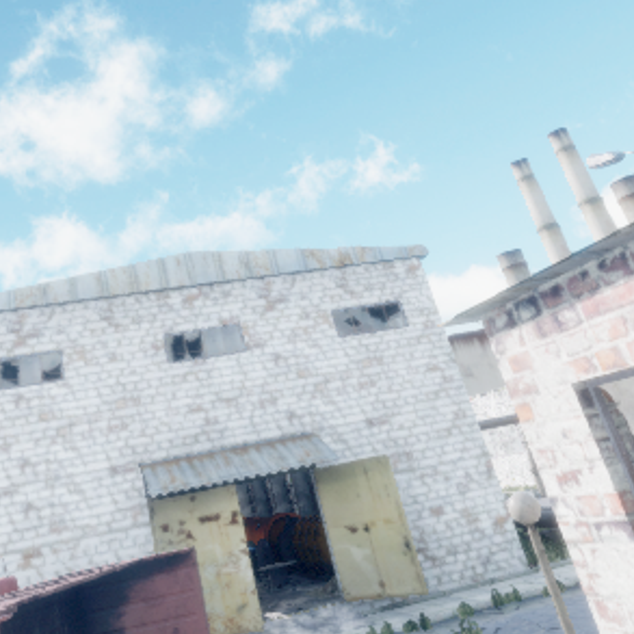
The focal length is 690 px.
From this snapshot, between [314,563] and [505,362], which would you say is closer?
[505,362]

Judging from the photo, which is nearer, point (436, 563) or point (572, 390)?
point (572, 390)

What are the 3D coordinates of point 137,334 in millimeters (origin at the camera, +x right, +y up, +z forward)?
(-6365, -642, 24002)

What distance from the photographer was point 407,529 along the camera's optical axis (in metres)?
23.4

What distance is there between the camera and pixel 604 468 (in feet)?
18.6

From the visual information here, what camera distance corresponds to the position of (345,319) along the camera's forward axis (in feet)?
116

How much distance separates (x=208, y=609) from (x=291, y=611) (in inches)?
131

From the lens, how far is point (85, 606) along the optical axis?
15225 mm

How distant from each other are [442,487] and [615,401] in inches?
839

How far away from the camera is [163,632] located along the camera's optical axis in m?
15.6

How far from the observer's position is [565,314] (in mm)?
5657

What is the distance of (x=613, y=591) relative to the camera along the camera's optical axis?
19.3ft

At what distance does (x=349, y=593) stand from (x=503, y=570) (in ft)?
18.0

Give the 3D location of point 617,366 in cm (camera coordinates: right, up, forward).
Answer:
(193, -27, 535)

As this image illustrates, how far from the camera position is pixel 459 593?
81.6 feet

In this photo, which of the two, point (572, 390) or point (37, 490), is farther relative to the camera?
point (37, 490)

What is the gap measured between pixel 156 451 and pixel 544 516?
15384 millimetres

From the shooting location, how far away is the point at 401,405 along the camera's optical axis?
26.8 metres

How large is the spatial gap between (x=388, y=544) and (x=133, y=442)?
27.5ft

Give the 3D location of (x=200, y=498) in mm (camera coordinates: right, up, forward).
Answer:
(-3834, -5516, 22585)

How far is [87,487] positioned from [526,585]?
13535 millimetres

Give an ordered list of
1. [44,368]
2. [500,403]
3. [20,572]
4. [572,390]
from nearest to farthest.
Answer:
[572,390], [20,572], [44,368], [500,403]

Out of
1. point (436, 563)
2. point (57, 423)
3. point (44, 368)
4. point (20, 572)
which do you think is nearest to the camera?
point (20, 572)
